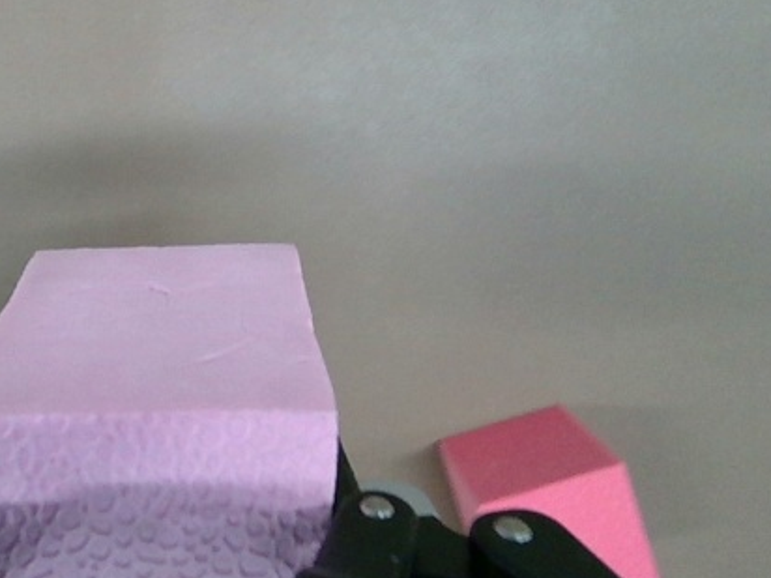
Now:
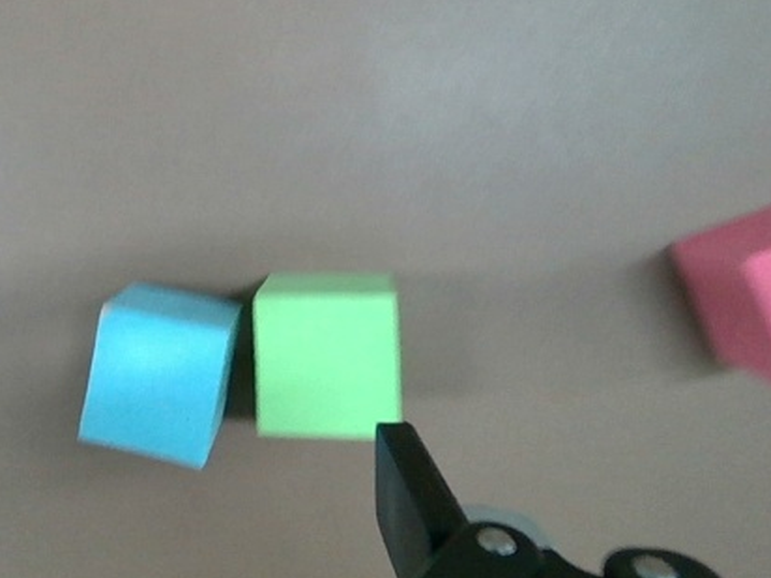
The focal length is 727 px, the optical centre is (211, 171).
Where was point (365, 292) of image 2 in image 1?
hidden
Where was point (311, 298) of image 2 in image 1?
hidden
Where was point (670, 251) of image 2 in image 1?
[437, 446]
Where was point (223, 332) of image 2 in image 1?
out of view
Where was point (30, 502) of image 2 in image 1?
out of view
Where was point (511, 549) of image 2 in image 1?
on the gripper
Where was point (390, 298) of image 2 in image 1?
hidden
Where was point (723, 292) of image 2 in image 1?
[469, 515]
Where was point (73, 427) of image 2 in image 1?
out of view
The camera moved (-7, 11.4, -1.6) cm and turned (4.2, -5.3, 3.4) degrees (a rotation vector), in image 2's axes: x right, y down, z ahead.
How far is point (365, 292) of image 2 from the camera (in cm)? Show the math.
In image 1: hidden, so can't triangulate
Estimated depth ≈ 31.1 cm
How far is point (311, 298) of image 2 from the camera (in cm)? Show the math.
In image 1: hidden, so can't triangulate
Estimated depth ≈ 30.6 cm
